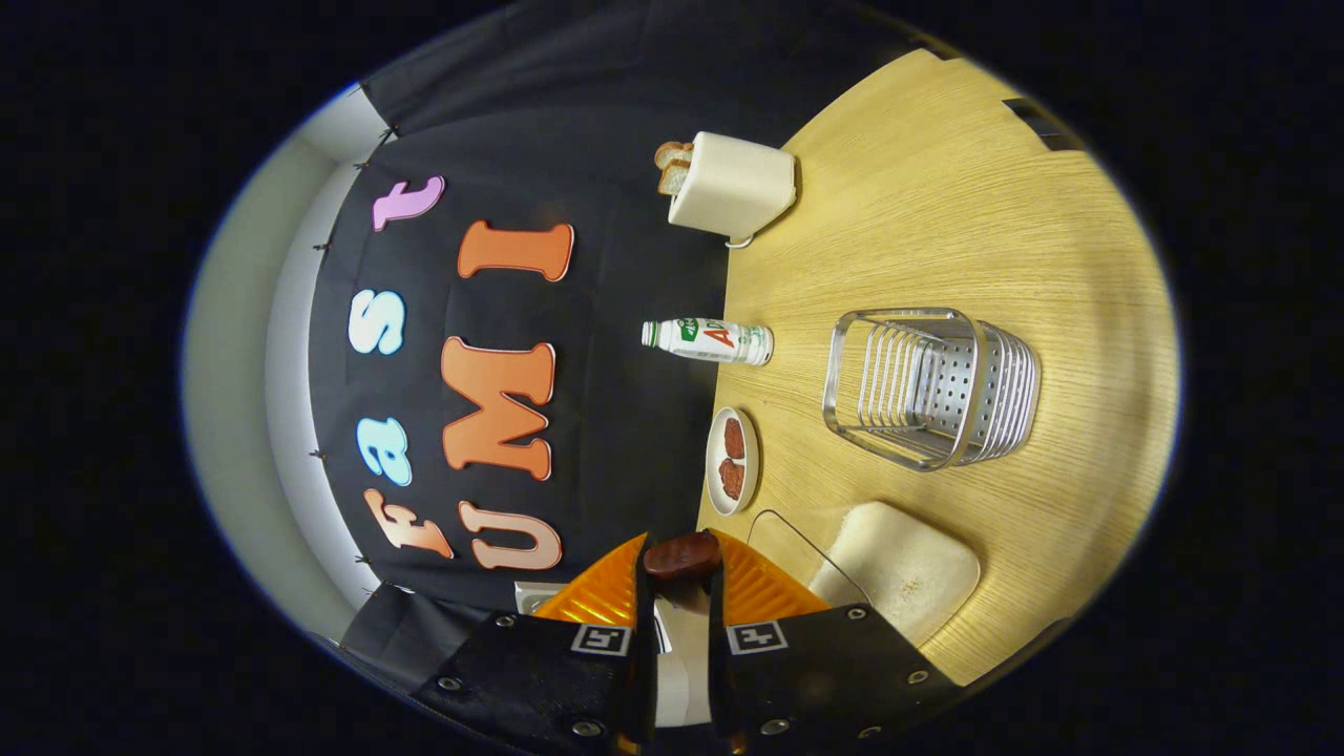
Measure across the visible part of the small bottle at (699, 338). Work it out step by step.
Actual size ~ 19.6 cm
Edges: (643, 331), (772, 347)
Apparent size = sqrt((772 - 643)**2 + (347 - 331)**2) = 130 px
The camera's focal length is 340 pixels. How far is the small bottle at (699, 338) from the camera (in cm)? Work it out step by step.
Depth = focal length * actual size / apparent size = 340 * 19.6 / 130 = 51.3 cm
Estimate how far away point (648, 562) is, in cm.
10.9
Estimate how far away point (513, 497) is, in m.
0.83
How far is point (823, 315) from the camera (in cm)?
39.7
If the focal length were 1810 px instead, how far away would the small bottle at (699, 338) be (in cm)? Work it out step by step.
Depth = focal length * actual size / apparent size = 1810 * 19.6 / 130 = 272.9 cm
